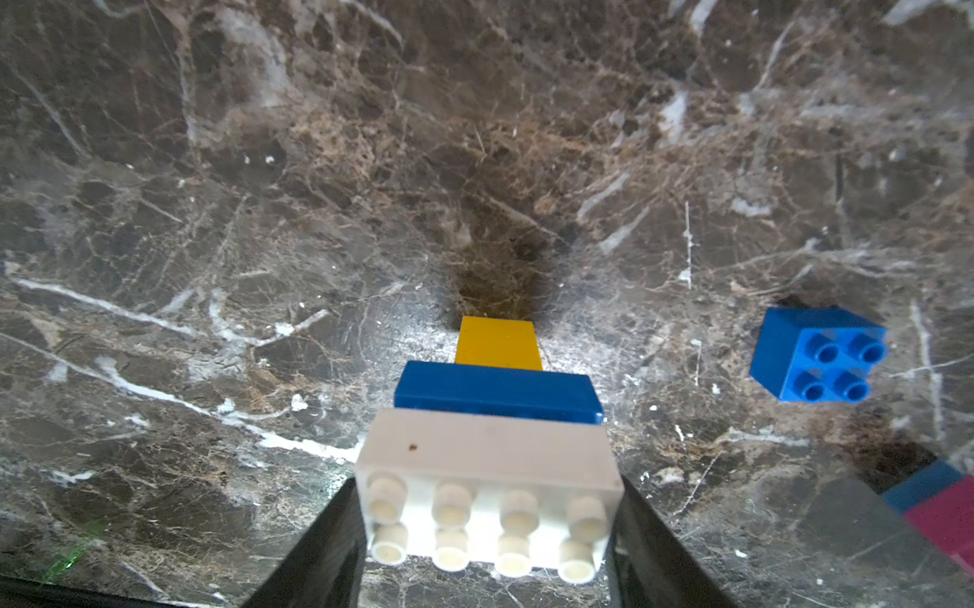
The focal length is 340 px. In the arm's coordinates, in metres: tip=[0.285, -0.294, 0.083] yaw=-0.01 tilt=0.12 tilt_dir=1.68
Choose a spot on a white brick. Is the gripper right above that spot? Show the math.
White brick: pixel (490, 464)
Where the gripper would land: (483, 497)
Gap right in the image ~ 0.002 m
Gap up in the image ~ 0.019 m
Image right, in the arm's axes = (cos(yaw), sin(yaw)) = (cos(-0.01), sin(-0.01)) = (1.000, -0.010)
Image up, in the arm's axes = (-sin(yaw), cos(yaw)) = (0.010, 1.000)
Move = gap right * image right + gap up * image up = 0.002 * (1.000, -0.010) + 0.019 * (0.010, 1.000) = (0.002, 0.019) m
Target = tip + move = (0.285, -0.294) + (0.002, 0.019) = (0.287, -0.275) m
Length of the move = sqrt(0.002**2 + 0.019**2) = 0.019 m
Lined up (within 0.02 m)? 0.019 < 0.02, so yes
